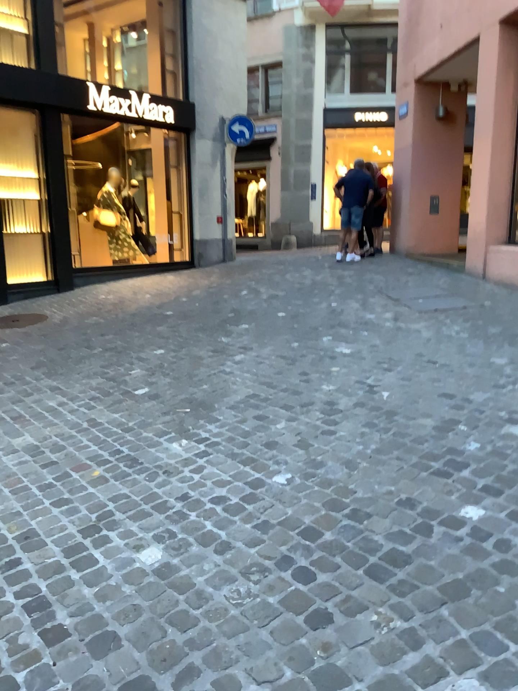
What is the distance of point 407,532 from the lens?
7.09 ft

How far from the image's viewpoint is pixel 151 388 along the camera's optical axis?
419 cm

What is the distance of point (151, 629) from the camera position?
177 centimetres

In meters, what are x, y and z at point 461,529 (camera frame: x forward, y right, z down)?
(2.15, 0.76, 0.71)

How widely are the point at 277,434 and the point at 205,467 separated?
50 centimetres

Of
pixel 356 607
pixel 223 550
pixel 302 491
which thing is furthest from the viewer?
pixel 302 491

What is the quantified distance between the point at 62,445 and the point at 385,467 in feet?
5.97

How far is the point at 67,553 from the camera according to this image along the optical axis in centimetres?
220

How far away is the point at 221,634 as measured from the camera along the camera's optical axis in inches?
67.8

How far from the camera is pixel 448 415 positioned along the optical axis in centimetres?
320

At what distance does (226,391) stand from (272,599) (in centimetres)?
219

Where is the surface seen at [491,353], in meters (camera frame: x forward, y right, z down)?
(4.23, 1.72, 0.12)

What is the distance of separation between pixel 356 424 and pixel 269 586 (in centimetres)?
143

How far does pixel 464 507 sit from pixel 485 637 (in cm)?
71

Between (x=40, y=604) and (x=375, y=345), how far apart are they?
3400 millimetres

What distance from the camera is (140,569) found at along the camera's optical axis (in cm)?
207

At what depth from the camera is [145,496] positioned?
260cm

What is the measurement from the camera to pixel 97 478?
9.30 feet

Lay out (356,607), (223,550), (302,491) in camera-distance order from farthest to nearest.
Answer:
(302,491), (223,550), (356,607)

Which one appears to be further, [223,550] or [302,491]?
[302,491]

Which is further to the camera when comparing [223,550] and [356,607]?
[223,550]

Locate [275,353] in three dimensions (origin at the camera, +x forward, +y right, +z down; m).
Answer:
(4.81, 0.14, 0.13)
